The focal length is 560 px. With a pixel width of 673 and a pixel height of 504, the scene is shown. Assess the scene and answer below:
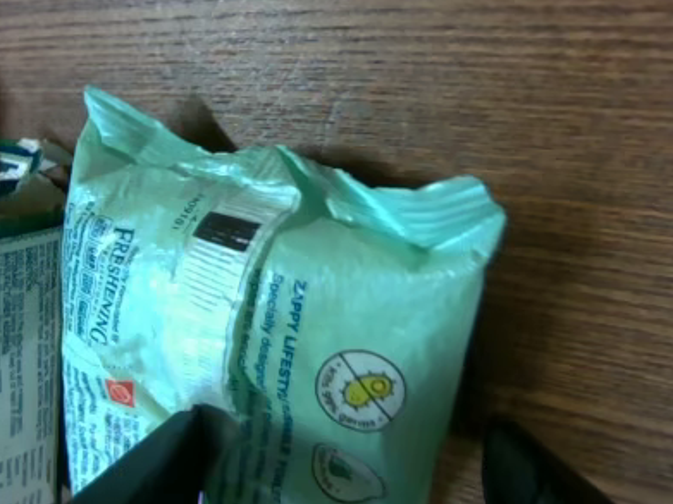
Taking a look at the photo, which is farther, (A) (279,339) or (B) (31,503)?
(B) (31,503)

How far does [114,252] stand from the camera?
3.79 inches

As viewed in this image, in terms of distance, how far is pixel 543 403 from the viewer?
9.6cm

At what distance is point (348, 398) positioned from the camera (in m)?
0.081

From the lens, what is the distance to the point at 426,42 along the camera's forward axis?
0.090 meters

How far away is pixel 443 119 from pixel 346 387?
46 millimetres

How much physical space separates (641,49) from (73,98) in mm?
114

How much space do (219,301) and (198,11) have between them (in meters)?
0.059

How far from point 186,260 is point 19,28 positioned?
3.28 inches

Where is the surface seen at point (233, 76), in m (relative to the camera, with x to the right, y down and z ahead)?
(-0.020, -0.034, 0.107)

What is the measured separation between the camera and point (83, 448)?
112mm

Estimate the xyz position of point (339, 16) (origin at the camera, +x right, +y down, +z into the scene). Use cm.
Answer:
(0.1, -4.1, 9.5)

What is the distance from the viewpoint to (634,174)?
0.269 ft

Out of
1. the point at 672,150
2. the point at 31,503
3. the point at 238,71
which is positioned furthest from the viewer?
the point at 31,503

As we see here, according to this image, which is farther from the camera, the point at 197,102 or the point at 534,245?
the point at 197,102

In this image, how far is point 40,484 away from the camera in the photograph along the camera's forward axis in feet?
0.479

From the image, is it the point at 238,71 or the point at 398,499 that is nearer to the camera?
the point at 398,499

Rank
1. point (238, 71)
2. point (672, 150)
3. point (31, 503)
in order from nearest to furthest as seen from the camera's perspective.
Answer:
point (672, 150) → point (238, 71) → point (31, 503)

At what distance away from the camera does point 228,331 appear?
0.276 ft

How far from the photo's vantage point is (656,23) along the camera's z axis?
7.6 cm

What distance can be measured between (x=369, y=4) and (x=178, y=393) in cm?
7.2

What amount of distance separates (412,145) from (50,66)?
88mm

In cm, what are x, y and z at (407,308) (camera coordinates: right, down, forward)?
(1.0, 0.8, 7.7)
